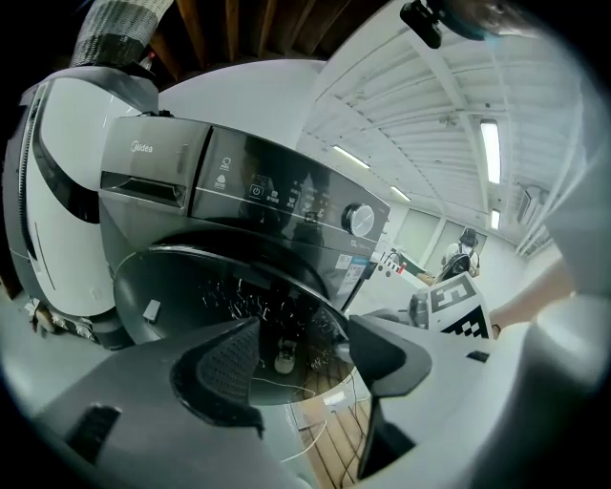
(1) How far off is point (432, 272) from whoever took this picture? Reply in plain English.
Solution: Depth: 14.1ft.
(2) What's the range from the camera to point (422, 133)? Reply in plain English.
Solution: Its depth is about 5.3ft.
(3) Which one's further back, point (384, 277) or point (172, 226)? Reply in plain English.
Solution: I'd go with point (384, 277).
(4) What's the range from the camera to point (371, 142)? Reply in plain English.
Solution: About 8.8ft.
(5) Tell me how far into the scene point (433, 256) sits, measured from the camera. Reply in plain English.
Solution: Roughly 14.4ft from the viewpoint.
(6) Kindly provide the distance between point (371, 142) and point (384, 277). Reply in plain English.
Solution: I'd say 9.7ft.
